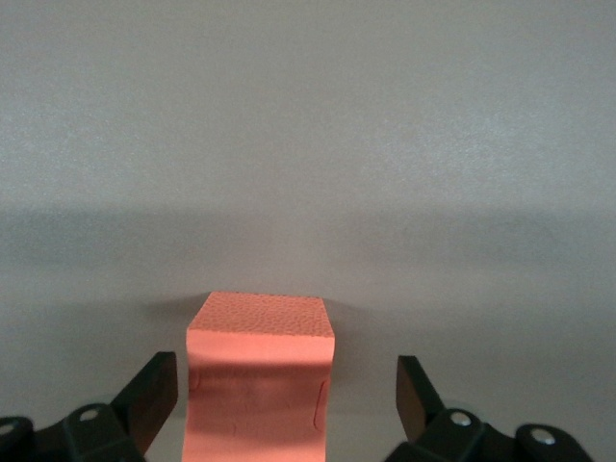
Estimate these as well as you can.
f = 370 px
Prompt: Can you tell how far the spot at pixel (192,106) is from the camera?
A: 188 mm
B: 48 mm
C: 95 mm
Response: A

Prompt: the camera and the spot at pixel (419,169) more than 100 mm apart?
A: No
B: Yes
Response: B

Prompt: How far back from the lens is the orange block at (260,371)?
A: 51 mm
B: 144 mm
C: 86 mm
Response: B

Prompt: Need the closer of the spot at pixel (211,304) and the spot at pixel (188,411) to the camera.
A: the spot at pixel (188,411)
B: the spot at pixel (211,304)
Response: A

